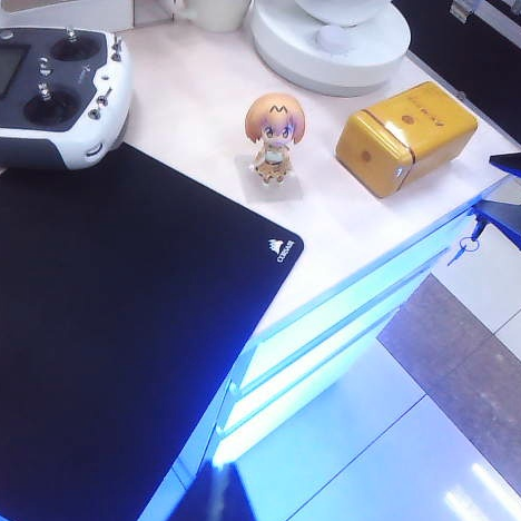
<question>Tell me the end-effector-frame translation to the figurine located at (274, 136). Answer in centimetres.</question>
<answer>It's 1.0 centimetres right, 3.9 centimetres down and 39.9 centimetres forward.</answer>
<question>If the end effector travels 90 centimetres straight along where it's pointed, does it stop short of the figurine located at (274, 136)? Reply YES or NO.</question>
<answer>NO.</answer>
